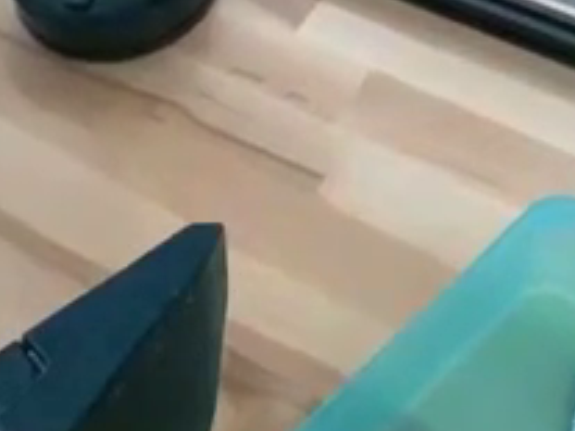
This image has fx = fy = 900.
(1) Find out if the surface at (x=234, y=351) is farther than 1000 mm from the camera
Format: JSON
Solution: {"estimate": false}
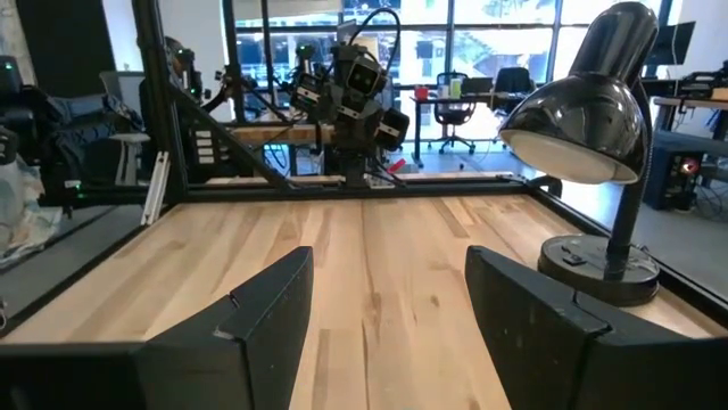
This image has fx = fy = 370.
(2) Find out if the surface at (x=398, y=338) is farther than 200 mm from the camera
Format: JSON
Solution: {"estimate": true}
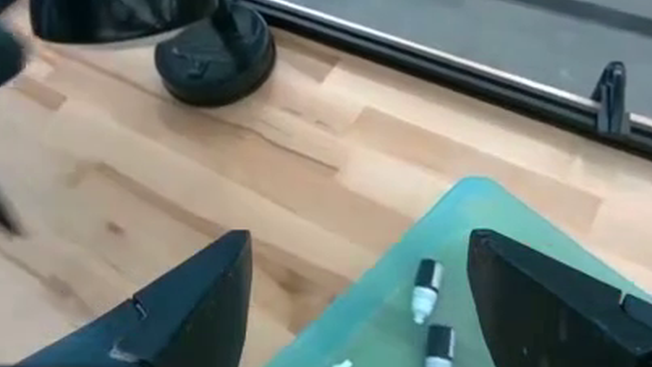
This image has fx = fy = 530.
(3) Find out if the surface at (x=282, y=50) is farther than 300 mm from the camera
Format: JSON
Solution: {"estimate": true}
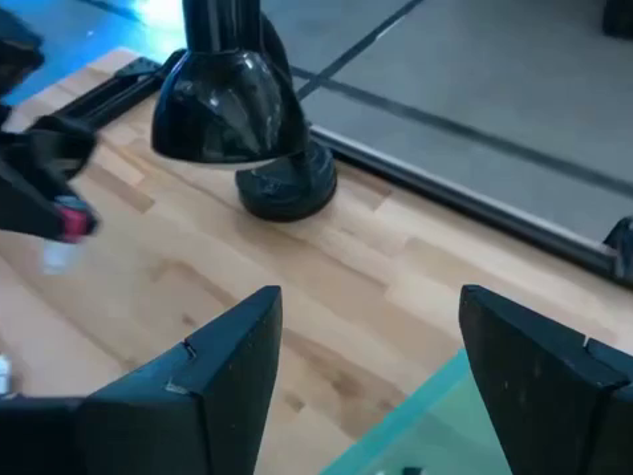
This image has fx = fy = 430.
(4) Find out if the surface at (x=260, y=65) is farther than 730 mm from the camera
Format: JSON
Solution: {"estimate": false}
